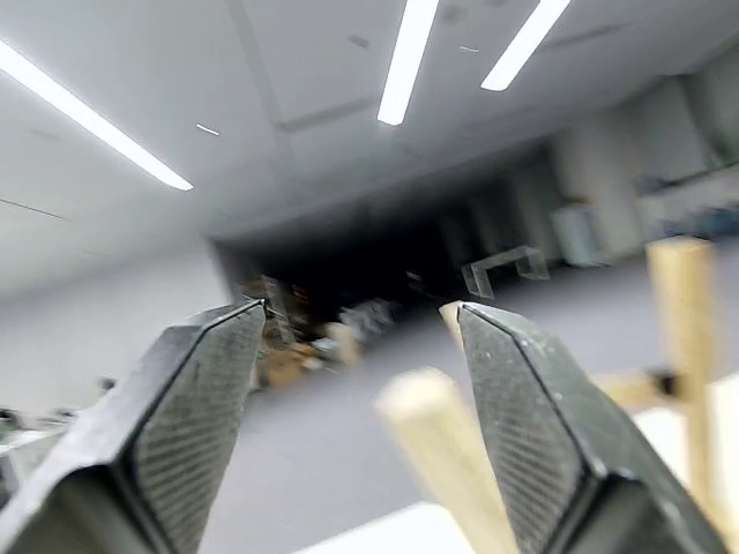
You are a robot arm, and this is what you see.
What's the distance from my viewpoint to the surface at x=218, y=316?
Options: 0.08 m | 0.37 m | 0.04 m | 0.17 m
0.08 m
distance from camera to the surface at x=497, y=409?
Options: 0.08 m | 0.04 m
0.08 m
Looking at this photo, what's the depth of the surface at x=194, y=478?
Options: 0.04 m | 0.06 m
0.06 m
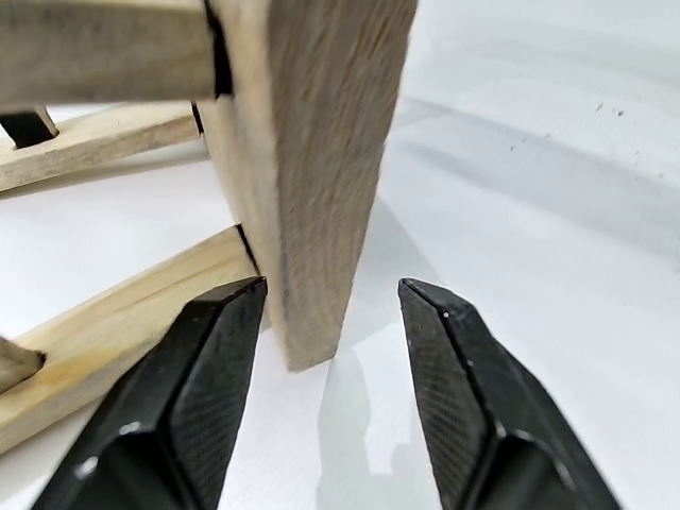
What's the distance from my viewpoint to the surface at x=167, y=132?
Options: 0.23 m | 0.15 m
0.23 m
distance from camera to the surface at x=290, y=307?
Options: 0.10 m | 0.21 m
0.10 m
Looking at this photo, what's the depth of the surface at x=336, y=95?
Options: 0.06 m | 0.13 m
0.06 m
